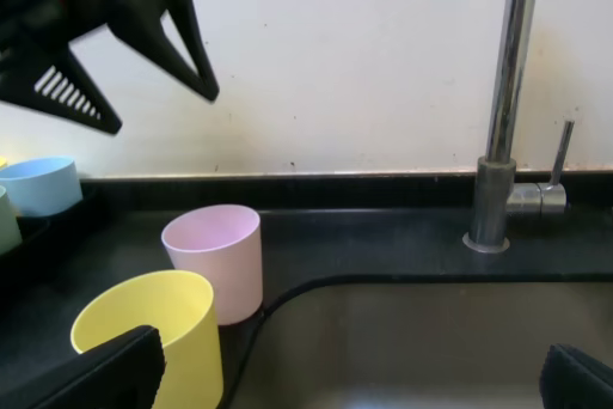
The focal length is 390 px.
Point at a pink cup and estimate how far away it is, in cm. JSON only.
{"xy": [198, 239], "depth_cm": 33.3}
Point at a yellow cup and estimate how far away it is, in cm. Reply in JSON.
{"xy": [164, 299], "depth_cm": 26.7}
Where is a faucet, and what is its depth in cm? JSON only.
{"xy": [501, 196], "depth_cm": 37.0}
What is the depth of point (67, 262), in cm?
41.9
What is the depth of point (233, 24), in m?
0.426
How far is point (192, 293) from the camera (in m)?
0.263
